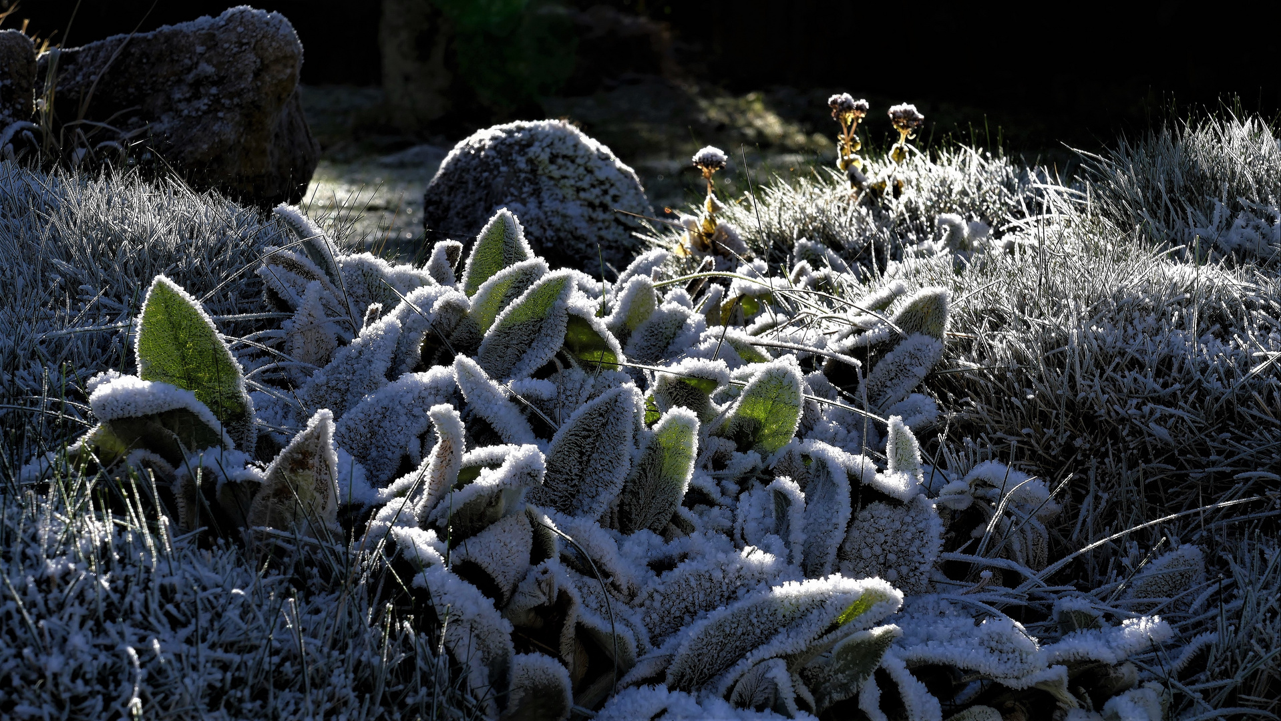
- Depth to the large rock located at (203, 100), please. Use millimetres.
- ~1305mm
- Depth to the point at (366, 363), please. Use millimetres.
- ~725mm
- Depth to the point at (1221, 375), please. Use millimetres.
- ~767mm
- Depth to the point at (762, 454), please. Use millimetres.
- ~740mm
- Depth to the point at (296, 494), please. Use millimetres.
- ~600mm
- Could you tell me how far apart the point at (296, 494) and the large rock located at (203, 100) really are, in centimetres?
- ~82.6cm
